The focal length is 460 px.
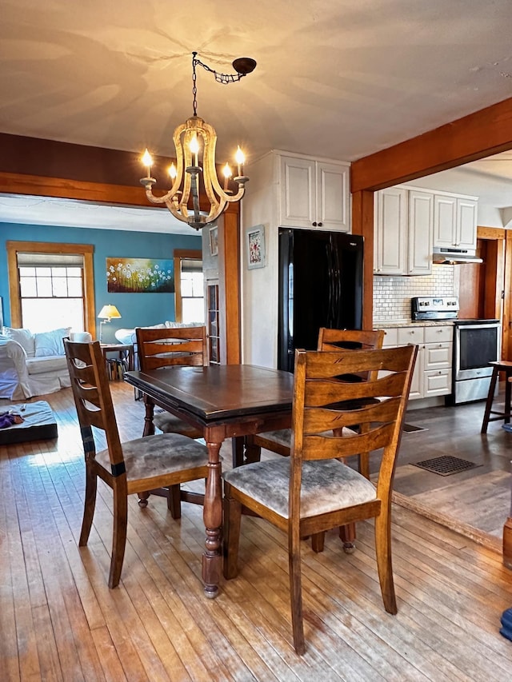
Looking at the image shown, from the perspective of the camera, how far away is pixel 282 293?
373 centimetres

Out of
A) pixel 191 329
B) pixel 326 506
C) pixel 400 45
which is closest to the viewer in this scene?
pixel 326 506

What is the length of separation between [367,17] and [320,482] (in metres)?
1.92

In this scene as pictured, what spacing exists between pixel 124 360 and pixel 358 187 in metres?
4.94

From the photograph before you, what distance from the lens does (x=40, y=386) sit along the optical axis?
6.05m

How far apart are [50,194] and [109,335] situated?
506cm

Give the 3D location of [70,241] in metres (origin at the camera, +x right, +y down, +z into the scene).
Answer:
(-3.18, -1.70, 7.82)

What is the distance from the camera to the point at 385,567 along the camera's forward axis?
163 cm

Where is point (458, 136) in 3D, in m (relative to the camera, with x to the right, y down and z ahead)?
(1.33, -1.35, 3.01)

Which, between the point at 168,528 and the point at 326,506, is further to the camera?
the point at 168,528

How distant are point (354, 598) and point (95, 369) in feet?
4.37

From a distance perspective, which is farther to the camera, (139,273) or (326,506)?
(139,273)

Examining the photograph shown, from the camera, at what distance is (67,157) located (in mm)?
3414

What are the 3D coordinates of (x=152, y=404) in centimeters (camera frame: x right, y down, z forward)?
(-58, 35, 254)

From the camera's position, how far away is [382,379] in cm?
150

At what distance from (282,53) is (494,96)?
136cm

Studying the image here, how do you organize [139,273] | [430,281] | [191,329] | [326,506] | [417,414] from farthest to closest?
1. [139,273]
2. [430,281]
3. [417,414]
4. [191,329]
5. [326,506]

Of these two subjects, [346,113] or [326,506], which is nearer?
[326,506]

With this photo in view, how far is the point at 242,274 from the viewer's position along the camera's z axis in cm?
419

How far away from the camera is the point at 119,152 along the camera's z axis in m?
3.59

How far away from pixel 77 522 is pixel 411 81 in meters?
2.99

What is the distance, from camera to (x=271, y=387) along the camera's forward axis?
6.78 ft

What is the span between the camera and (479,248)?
6.24m
